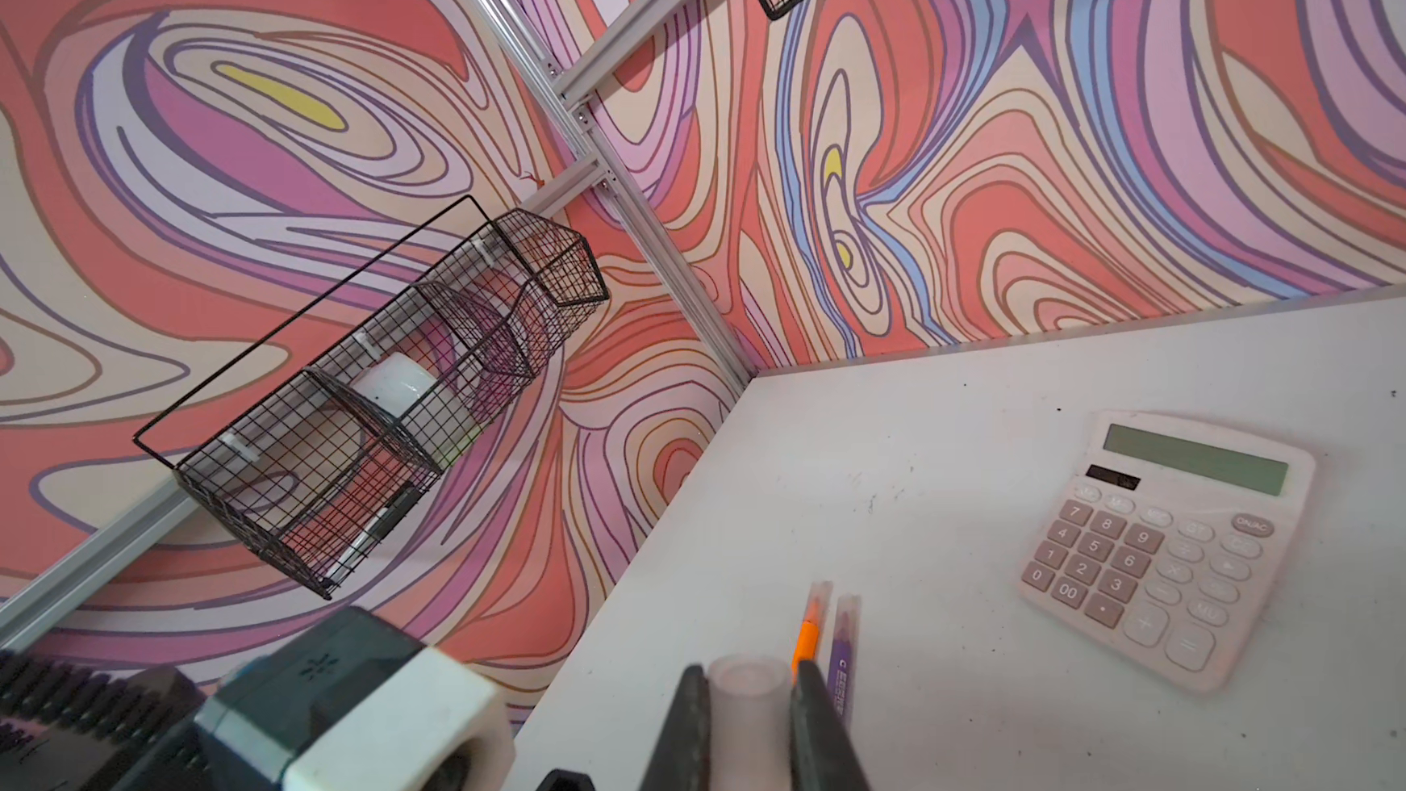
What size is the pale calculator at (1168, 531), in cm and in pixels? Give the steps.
Physical size: about 14.8 cm
Edge pixels: (1112, 647), (1219, 427)
Size in pixels = sqrt((1219 - 1112)^2 + (647 - 427)^2) = 245 px
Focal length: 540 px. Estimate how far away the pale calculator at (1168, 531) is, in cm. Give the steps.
Depth = focal length * physical size / size in pixels = 540 * 14.8 / 245 = 32.6 cm
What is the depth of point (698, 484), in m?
0.725
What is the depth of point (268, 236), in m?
0.517
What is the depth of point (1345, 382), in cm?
36.4
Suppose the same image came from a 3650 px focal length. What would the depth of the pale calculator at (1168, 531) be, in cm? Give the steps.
Depth = focal length * physical size / size in pixels = 3650 * 14.8 / 245 = 220.5 cm
